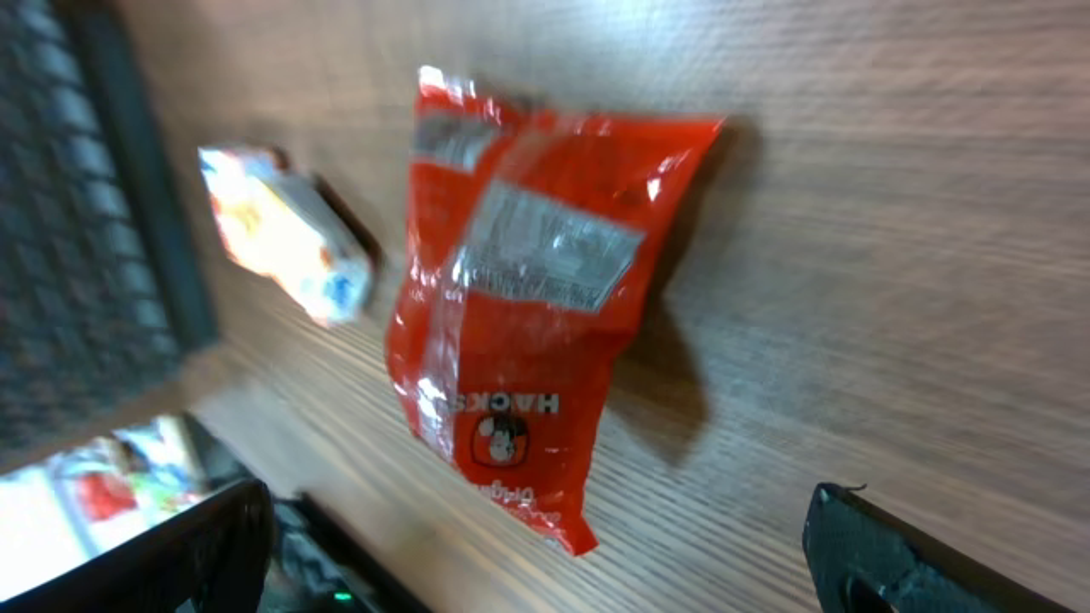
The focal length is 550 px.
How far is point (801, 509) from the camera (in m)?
0.167
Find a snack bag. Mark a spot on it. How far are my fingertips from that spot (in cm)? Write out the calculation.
Where the fingertips would meet: at (538, 508), depth ≈ 9.5 cm
Snack bag: at (547, 189), depth ≈ 14.0 cm
Forward = object depth - fingertip depth = 14.0 - 9.5 = 4.5 cm
Right of the fingertips ≈ 0.2 cm
Down from the fingertips ≈ -6.4 cm
Distance = √(forward² + right² + down²) = √(4.5² + 0.2² + (-6.4)²) = 7.8 cm
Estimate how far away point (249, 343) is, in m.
0.502
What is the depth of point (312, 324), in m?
0.382
